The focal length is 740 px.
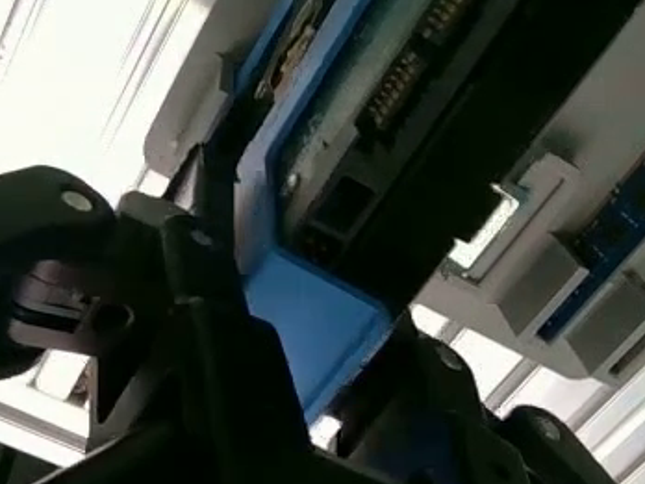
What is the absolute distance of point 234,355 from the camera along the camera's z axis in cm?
8.7

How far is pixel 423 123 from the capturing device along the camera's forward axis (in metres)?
0.102

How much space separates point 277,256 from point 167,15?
16.1 cm

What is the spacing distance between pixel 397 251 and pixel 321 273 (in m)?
0.011

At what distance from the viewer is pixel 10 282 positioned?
0.304 ft

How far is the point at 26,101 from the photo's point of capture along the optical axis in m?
0.247

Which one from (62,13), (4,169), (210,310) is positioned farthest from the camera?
(4,169)

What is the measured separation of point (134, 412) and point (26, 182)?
38 millimetres

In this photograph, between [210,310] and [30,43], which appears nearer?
[210,310]

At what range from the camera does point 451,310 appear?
296 millimetres

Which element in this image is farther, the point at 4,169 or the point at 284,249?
the point at 4,169

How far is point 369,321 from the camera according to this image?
109mm

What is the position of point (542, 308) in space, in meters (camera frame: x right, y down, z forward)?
(0.078, 0.024, 0.274)

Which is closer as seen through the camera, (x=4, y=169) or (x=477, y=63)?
(x=477, y=63)

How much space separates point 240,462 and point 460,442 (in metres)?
0.036

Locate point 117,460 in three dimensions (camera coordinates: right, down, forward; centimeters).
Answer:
(-2.1, 2.3, 7.3)

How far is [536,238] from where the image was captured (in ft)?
0.915

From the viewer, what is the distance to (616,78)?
0.852 ft

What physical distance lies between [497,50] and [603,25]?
0.042 ft

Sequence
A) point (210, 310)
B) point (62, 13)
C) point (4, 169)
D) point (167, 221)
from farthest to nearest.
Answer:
point (4, 169) > point (62, 13) > point (167, 221) > point (210, 310)

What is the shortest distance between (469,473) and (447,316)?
209 mm

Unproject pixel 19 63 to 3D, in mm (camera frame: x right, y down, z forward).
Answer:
(-103, -61, 242)

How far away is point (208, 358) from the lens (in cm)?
8.4
